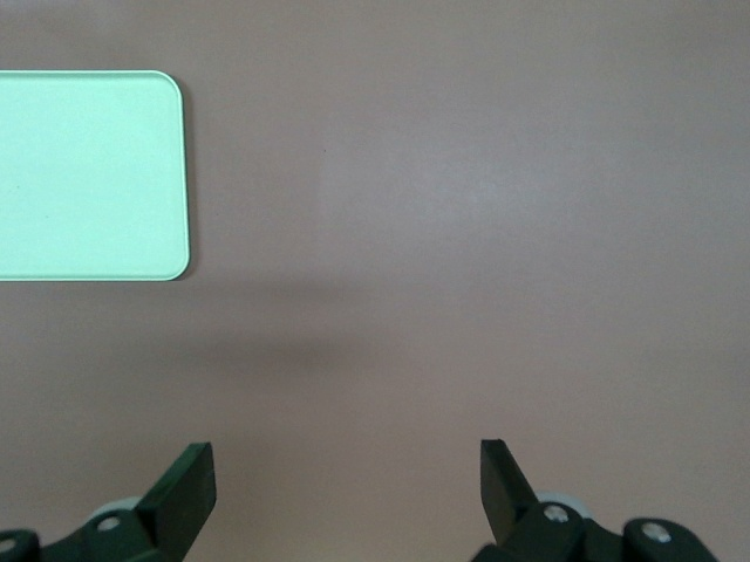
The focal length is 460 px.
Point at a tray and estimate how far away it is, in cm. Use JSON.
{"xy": [95, 196], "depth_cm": 58.7}
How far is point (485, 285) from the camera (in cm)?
59.7
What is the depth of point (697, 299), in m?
0.594
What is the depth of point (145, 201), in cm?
58.8
